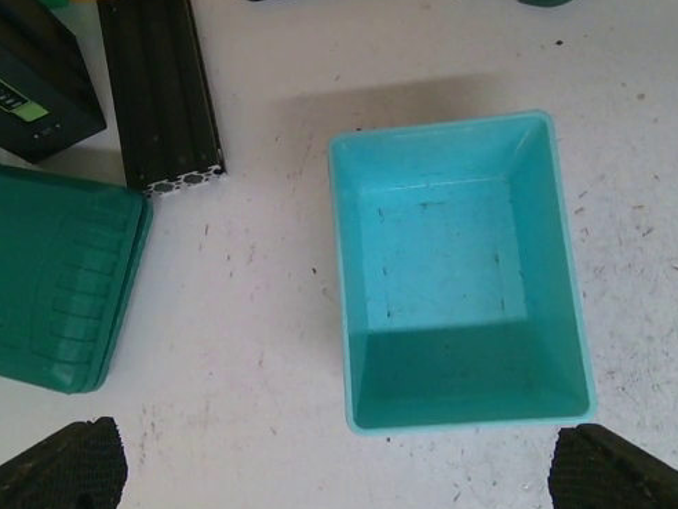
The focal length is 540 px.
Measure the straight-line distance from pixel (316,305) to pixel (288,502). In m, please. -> About 0.115 m.
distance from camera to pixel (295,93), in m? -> About 0.351 m.
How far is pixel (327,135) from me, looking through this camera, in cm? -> About 34.2 cm.
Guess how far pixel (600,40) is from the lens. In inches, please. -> About 13.0 in.
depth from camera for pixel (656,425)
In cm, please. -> About 28.9 cm.
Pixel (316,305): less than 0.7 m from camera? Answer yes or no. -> Yes.
